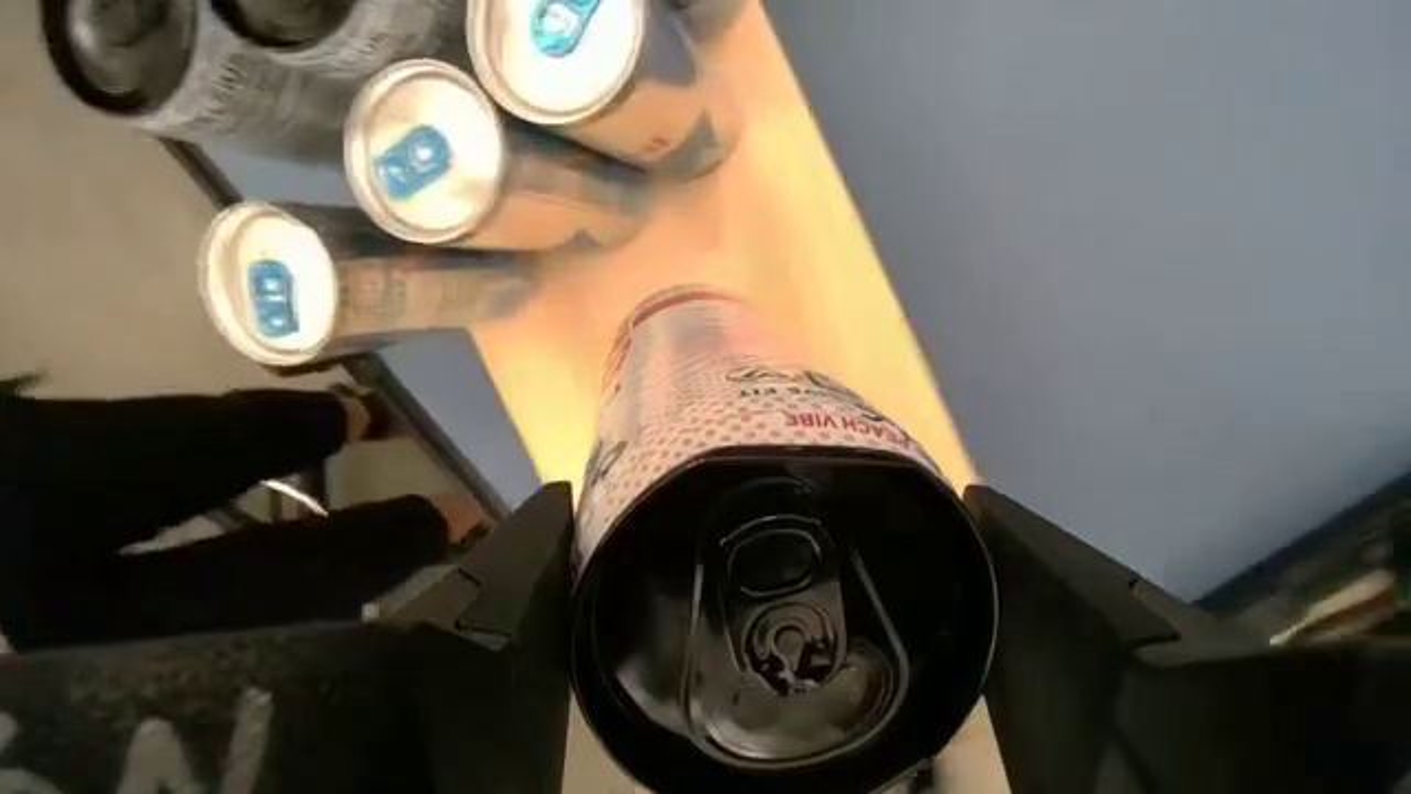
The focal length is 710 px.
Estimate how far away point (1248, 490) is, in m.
0.327
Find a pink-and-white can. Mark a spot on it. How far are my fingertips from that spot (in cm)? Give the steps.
Where the fingertips would meet: pixel (783, 517), depth ≈ 10.9 cm
Pink-and-white can: pixel (750, 475), depth ≈ 8.5 cm
Ahead = object depth - fingertip depth = 8.5 - 10.9 = -2.4 cm
Right of the fingertips ≈ -0.6 cm
Down from the fingertips ≈ -0.9 cm
Total distance = √(ahead² + right² + down²) = √((-2.4)² + (-0.6)² + (-0.9)²) = 2.6 cm
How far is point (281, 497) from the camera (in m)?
1.212
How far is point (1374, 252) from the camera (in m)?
0.300
